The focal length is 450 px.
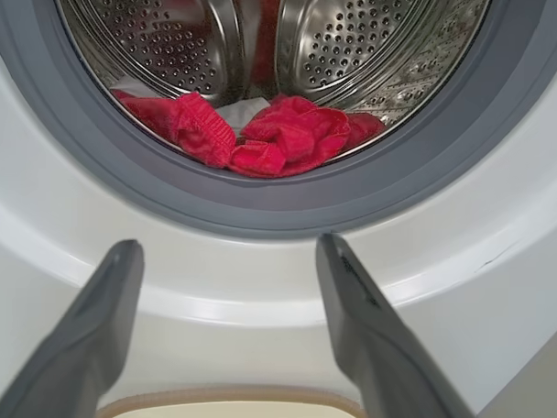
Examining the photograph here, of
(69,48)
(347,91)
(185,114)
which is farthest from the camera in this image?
(347,91)

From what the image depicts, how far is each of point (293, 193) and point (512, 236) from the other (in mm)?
158

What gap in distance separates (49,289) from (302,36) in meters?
0.423

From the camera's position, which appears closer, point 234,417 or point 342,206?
point 342,206

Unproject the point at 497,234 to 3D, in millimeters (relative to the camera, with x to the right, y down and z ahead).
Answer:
(156, 18, 336)

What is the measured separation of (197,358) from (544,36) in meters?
0.334

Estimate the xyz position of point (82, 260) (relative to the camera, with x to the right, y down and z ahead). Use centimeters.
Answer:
(-14.0, 3.8, 31.4)

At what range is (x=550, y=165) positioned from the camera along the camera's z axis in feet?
1.017

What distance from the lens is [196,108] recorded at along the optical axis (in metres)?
0.331

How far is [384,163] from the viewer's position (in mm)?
330

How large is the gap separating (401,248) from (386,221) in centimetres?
3.0

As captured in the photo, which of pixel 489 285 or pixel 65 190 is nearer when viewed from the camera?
pixel 65 190

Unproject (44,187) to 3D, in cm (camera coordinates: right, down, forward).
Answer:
(-15.1, -1.3, 27.7)

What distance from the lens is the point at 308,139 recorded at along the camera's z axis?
1.155ft

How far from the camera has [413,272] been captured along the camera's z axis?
1.172 feet

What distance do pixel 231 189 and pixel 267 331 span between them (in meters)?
0.121

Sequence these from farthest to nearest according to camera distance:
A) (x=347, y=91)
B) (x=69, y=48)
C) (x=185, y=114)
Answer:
(x=347, y=91) → (x=185, y=114) → (x=69, y=48)

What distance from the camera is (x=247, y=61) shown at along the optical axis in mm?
565

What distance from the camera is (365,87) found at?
60.1 cm

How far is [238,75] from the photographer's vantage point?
573 millimetres

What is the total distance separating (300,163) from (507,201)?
0.490ft

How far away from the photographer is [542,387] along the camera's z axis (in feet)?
2.126

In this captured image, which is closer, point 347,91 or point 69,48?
point 69,48
